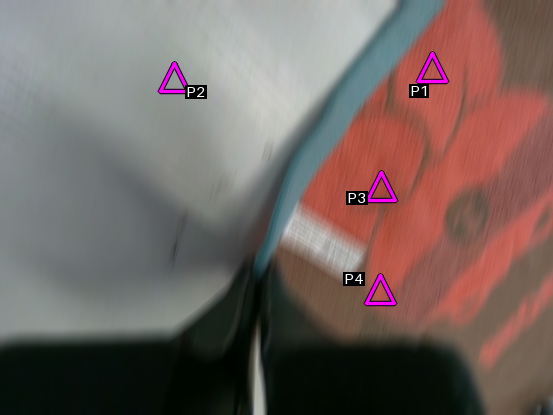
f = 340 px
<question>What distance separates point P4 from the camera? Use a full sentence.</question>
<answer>Relative to the camera, point P4 sits at a depth of 7.9 inches.</answer>
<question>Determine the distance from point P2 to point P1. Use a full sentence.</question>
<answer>The actual distance between point P2 and point P1 is close to 4.4 inches.</answer>
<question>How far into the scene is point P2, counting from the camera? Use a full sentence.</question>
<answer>From where the picture was taken, point P2 is about 4.3 inches away.</answer>
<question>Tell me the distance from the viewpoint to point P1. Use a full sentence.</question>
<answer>The distance between the camera and point P1 comes out to 5.8 inches.</answer>
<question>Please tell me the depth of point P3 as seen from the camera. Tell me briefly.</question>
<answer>The camera is separated from point P3 by 6.5 inches.</answer>
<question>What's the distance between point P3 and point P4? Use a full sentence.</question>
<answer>Measured point to point, point P3 and point P4 are 2.7 inches apart.</answer>
